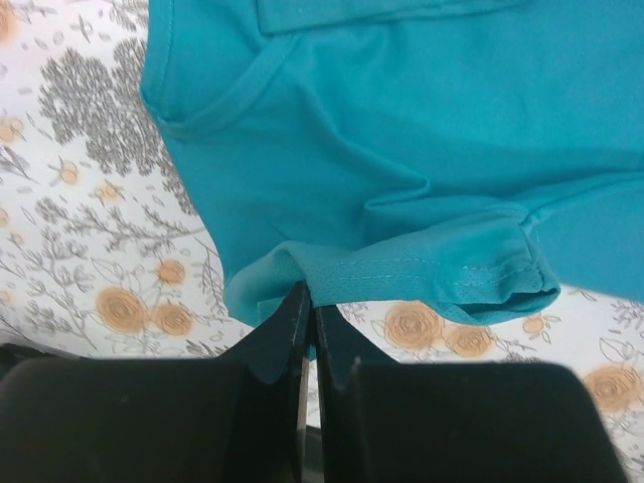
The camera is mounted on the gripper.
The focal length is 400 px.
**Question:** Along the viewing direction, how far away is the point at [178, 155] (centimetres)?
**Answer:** I'd say 24.2 cm.

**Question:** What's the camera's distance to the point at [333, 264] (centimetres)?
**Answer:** Close to 13.7 cm.

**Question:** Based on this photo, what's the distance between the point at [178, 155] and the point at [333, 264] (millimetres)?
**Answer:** Around 152 mm, point to point.

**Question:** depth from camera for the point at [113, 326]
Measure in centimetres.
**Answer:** 30.2 cm from the camera.

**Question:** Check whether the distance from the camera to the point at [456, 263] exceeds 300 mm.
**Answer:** nope

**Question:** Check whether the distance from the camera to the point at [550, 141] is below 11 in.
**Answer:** yep

